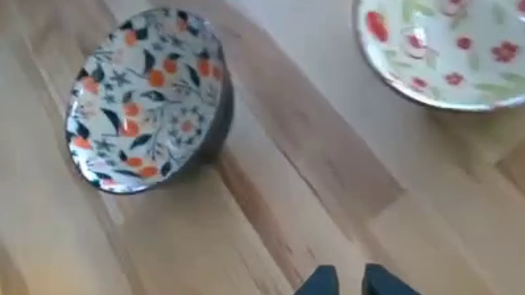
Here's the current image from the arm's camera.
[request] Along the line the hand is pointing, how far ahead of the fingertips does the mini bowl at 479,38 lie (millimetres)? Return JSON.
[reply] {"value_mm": 168}
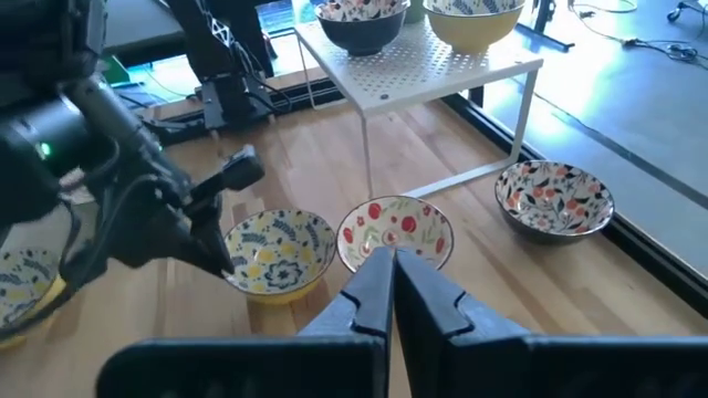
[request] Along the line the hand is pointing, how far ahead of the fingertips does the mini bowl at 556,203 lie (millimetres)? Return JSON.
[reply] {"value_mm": 311}
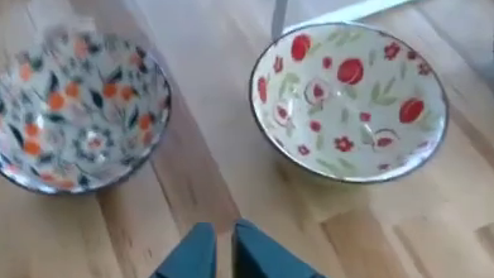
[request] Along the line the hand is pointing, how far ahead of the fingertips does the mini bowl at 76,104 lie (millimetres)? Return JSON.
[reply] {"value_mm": 210}
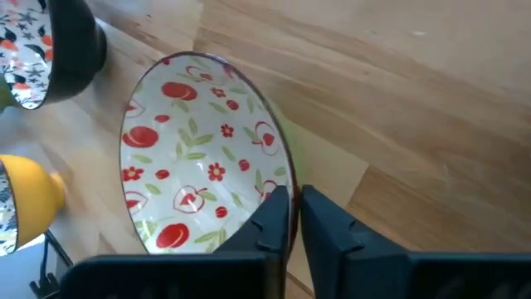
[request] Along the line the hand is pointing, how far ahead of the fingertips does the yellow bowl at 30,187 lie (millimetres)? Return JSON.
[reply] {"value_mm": 171}
